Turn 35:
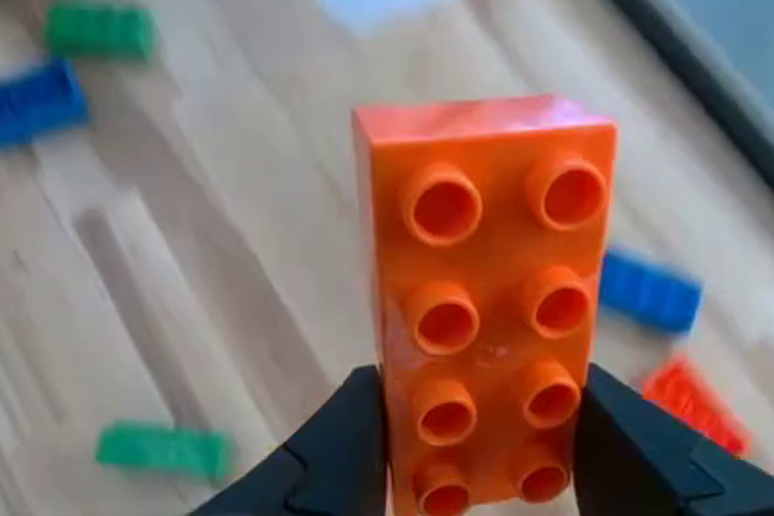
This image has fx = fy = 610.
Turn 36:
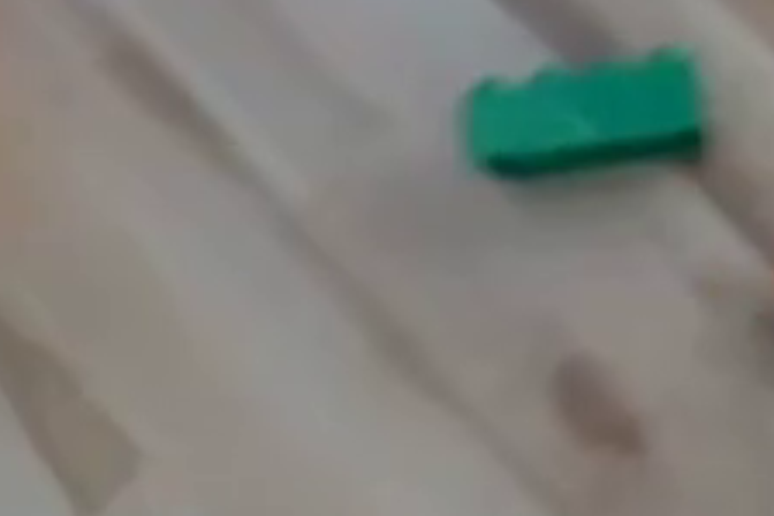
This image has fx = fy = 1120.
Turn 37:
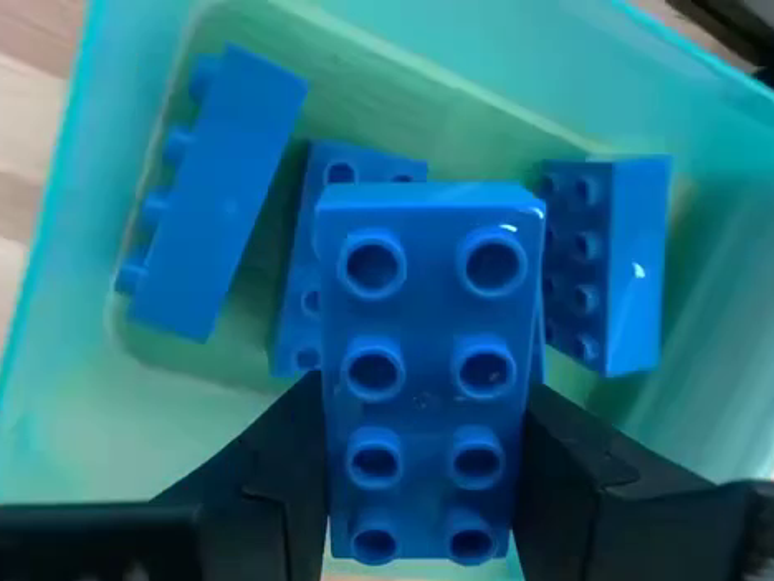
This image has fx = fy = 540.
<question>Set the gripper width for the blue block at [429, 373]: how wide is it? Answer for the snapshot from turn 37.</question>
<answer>3.2 cm</answer>
